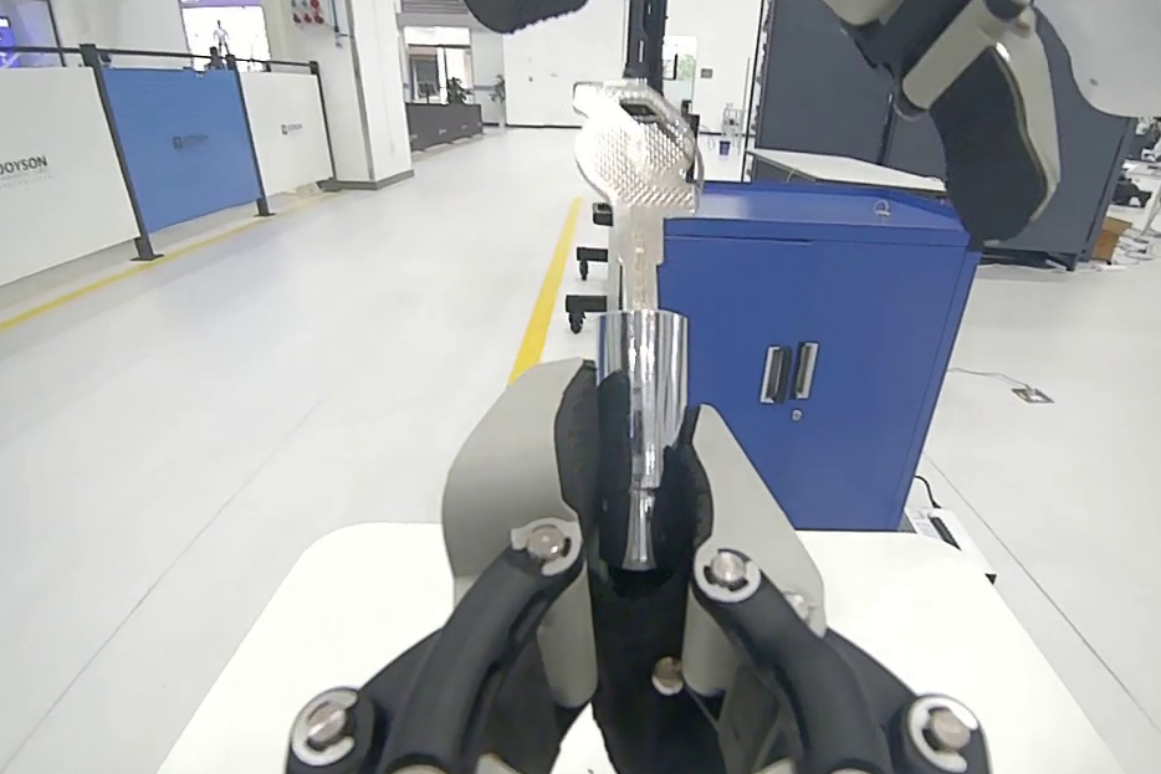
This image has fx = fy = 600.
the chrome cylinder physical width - 0.014 m
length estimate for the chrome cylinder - 0.050 m
